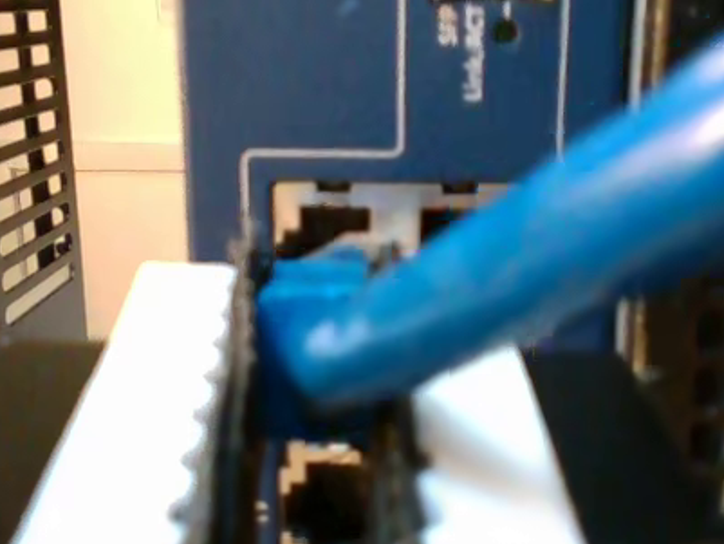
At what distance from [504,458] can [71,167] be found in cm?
49.6

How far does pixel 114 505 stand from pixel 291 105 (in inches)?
2.14

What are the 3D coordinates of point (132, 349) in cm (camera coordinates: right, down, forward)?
(-2.0, 0.7, 9.3)

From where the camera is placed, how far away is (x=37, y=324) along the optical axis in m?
0.50

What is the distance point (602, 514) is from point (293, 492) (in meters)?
0.06

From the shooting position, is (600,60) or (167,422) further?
(600,60)

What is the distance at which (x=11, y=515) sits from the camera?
0.236ft

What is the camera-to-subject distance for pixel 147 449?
0.08 metres

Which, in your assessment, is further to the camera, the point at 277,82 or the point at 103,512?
the point at 277,82

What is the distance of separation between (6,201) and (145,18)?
170.6cm

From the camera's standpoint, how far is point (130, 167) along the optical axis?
2.14 metres

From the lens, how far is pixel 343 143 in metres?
0.12

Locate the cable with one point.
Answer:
[621, 217]

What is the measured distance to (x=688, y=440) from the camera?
0.11m

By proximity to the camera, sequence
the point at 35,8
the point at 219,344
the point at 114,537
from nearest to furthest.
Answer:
the point at 114,537 → the point at 219,344 → the point at 35,8

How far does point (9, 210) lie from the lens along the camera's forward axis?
469mm

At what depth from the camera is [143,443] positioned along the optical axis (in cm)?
8.0

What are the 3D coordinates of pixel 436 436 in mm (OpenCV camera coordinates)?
(6, 12, 83)
